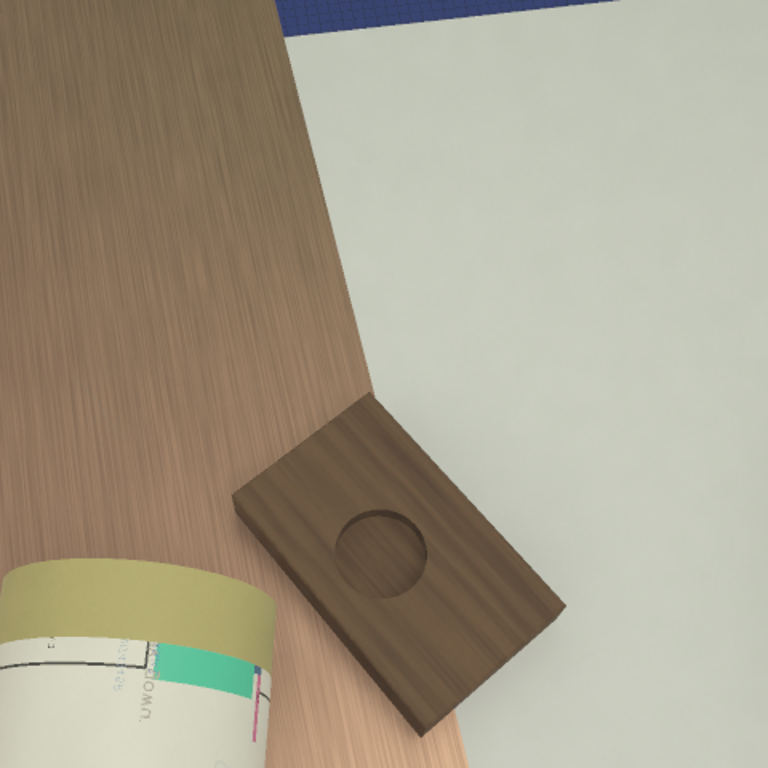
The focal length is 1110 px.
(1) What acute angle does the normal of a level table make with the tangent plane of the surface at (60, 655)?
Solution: 73°
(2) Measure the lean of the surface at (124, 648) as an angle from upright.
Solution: 84°
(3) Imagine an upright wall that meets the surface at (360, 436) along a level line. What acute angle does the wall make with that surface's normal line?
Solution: 0°
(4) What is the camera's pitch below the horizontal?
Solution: 64°
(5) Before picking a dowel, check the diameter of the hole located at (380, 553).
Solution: 2 centimeters
